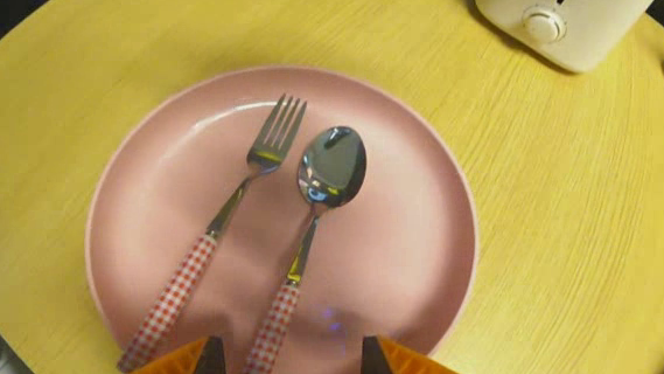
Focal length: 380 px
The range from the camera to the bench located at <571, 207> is 24 cm.
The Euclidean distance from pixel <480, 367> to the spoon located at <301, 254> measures 13 cm.
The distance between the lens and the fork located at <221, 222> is 21 cm.
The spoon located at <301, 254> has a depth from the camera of 20 cm.
